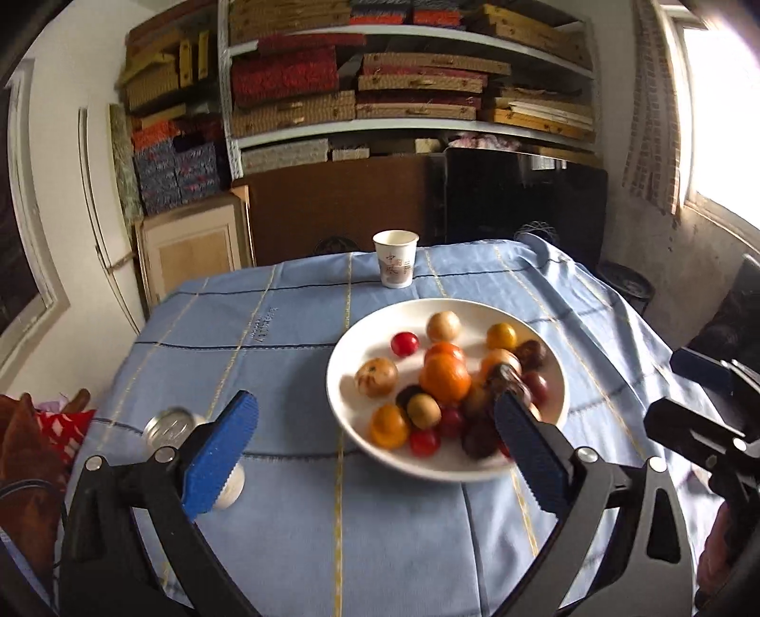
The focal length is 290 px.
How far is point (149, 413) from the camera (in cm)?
27.3
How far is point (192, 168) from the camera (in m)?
1.09
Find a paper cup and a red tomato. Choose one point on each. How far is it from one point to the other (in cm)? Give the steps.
Paper cup: pixel (397, 247), depth ≈ 44.8 cm
Red tomato: pixel (404, 343), depth ≈ 33.3 cm
Gap in the image plane ≈ 13.8 cm
Depth gap = 44.8 − 33.3 = 11.5 cm
Total distance = √(gap in the image plane² + depth gap²) = √(13.8² + 11.5²) = 18.0 cm
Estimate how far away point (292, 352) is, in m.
0.38
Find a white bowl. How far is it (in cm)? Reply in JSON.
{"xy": [368, 341], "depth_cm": 35.1}
